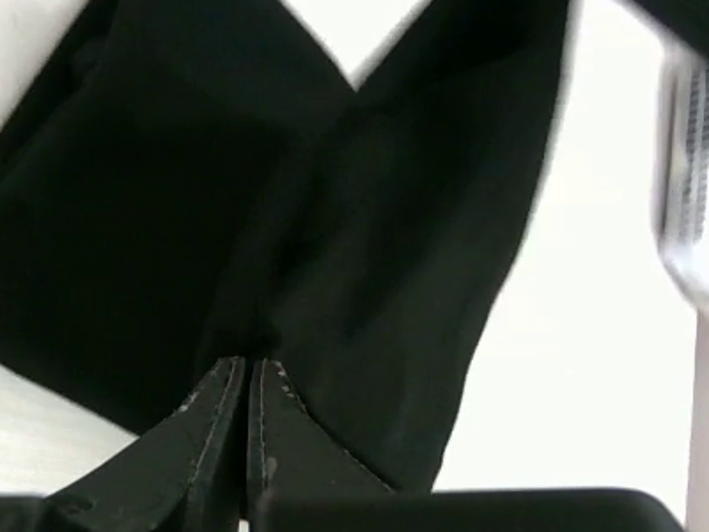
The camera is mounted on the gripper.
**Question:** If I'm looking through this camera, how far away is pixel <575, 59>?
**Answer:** Approx. 51.8 cm.

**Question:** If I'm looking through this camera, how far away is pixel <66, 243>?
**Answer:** Approx. 18.9 cm.

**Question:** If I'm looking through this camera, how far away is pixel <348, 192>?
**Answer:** Approx. 19.3 cm.

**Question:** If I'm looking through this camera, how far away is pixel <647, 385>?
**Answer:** Approx. 64.6 cm.

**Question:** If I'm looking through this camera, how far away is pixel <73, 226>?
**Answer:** Approx. 19.0 cm.

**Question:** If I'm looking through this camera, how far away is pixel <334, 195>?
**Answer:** Approx. 19.1 cm.

